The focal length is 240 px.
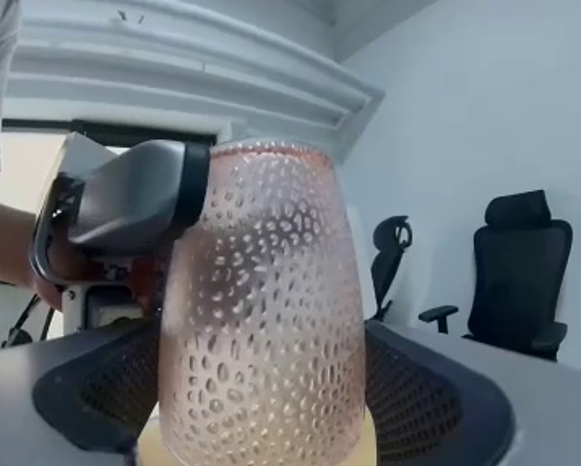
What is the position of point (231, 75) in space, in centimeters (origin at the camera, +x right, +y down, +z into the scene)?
(-34.2, -95.2, 127.7)

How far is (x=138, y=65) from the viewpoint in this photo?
3.321 feet

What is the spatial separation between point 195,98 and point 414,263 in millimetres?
1730

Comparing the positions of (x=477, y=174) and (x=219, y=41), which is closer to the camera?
(x=219, y=41)

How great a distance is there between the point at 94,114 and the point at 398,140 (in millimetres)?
1930

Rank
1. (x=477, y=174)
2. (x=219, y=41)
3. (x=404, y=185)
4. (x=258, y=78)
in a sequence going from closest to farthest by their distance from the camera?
1. (x=219, y=41)
2. (x=477, y=174)
3. (x=258, y=78)
4. (x=404, y=185)

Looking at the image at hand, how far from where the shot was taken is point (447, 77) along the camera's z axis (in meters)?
1.23

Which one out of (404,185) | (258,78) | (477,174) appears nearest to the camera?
(477,174)

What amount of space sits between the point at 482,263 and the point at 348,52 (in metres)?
1.89

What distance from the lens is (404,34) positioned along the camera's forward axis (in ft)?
4.50

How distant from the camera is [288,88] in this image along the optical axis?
1476 millimetres

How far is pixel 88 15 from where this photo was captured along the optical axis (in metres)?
0.60

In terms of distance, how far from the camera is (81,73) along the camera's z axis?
2.825 feet

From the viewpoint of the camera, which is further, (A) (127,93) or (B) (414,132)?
(B) (414,132)

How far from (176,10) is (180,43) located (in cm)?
20.7

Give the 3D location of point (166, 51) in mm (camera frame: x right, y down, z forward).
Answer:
(-599, -896, 923)

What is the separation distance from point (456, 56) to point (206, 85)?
1.57 metres

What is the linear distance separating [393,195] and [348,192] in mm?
405

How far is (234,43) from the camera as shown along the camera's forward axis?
41.70 inches

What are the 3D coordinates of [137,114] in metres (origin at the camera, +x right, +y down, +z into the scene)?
(-0.873, -0.671, 1.142)

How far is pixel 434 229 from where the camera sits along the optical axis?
4.691 feet

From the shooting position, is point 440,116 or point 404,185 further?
point 404,185

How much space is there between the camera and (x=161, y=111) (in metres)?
1.17
